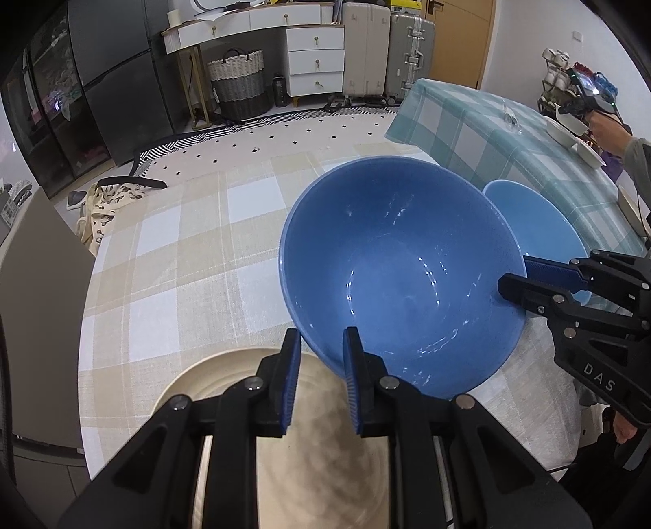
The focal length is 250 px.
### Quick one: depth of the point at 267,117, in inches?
49.7 inches

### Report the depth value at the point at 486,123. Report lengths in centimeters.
33.3 centimeters

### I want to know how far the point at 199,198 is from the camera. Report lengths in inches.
12.9 inches

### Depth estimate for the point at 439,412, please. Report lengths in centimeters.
6.5 centimeters

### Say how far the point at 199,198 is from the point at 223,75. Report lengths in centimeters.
126.4 centimeters

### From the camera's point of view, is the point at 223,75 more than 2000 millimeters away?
No

